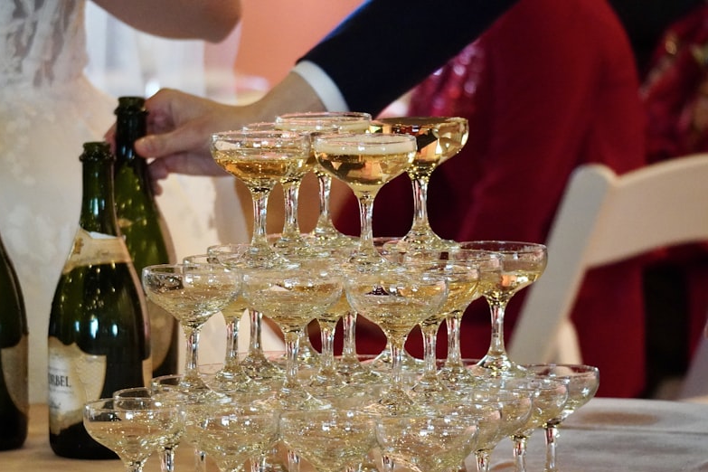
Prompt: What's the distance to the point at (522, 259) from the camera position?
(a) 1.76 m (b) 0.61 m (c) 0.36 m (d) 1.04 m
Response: a

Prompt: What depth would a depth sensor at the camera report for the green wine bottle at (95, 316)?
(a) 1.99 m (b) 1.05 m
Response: a

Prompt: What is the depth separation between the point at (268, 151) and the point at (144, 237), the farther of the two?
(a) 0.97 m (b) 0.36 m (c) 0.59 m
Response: c

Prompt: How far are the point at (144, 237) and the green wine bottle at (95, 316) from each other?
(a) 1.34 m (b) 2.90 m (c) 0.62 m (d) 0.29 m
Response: d

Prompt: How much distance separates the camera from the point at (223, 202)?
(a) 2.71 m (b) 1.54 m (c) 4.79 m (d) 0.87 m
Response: a

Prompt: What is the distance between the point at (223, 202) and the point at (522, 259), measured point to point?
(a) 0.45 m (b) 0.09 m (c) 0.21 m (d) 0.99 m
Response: d

